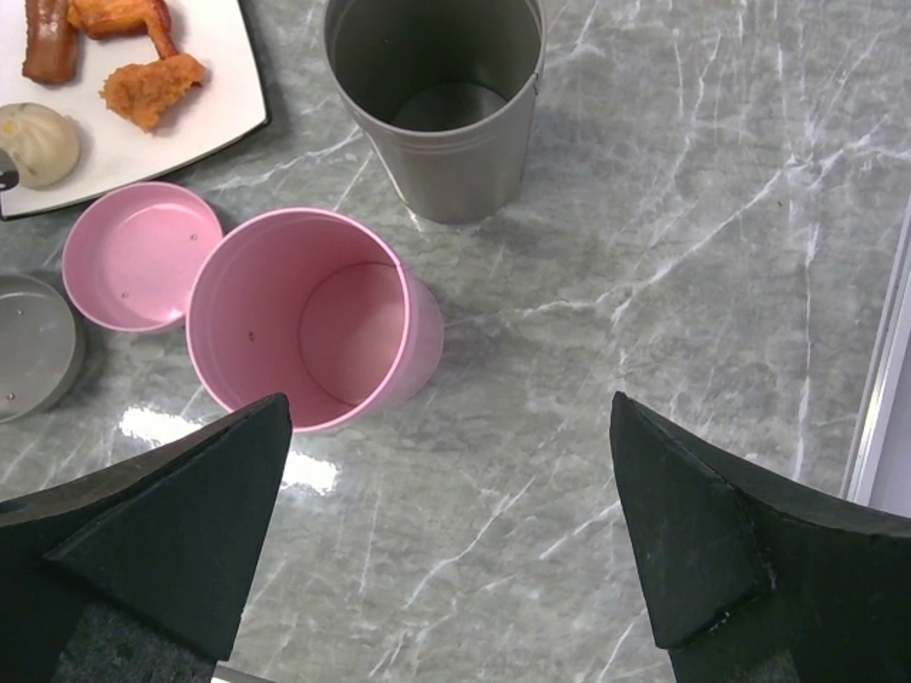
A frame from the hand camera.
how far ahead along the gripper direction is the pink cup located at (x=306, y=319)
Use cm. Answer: ~19 cm
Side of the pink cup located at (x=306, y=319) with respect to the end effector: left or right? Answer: Left
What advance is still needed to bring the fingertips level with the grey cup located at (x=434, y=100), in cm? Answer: ~31 cm
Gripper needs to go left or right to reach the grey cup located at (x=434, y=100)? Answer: Left
